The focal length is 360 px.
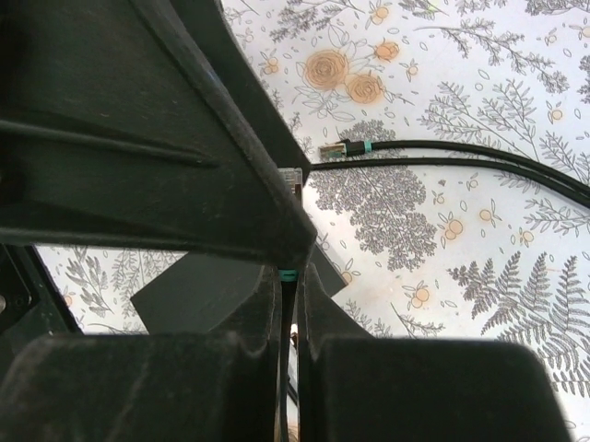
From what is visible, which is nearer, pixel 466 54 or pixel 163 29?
pixel 163 29

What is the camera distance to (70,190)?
8.2 cm

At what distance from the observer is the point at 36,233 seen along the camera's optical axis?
7.5cm

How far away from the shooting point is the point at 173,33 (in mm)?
68

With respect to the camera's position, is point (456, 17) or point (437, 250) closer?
point (437, 250)

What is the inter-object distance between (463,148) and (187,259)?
0.243m

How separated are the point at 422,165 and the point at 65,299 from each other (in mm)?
357

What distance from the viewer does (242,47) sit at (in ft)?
1.143

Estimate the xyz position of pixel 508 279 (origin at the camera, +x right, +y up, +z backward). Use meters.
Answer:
(0.162, -0.041, -0.273)

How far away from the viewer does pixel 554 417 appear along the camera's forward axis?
0.098 feet

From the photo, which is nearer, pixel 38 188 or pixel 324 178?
pixel 38 188

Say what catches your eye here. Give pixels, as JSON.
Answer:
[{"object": "teal band", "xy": [288, 274]}]

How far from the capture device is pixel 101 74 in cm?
7.3

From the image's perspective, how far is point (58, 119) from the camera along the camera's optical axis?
0.242 feet

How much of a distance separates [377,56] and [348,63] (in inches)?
1.04

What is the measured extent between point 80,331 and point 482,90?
0.423 m

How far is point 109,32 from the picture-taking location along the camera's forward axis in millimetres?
70

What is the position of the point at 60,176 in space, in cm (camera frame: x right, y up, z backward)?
(-5.2, 1.1, -8.0)
